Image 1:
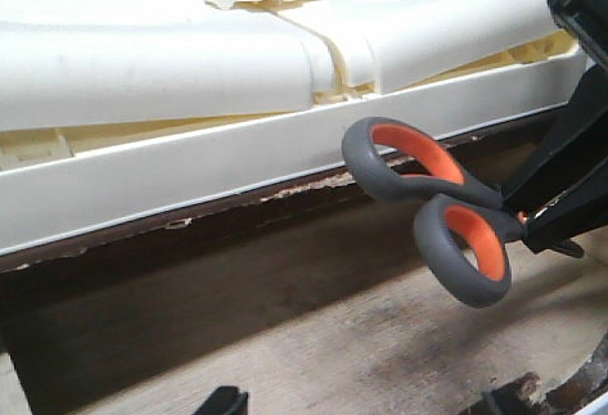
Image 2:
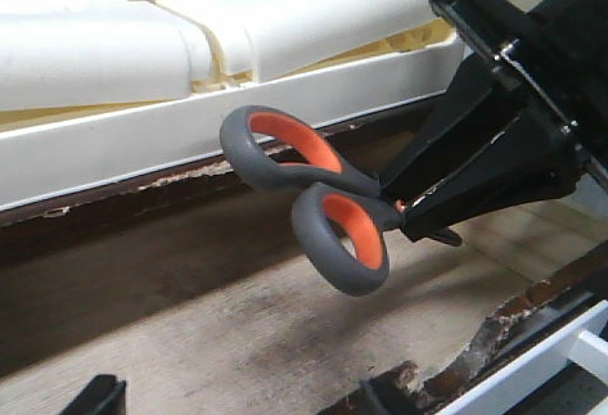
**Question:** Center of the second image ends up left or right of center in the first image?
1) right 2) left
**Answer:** 1

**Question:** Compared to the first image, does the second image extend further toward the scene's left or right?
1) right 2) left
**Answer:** 1

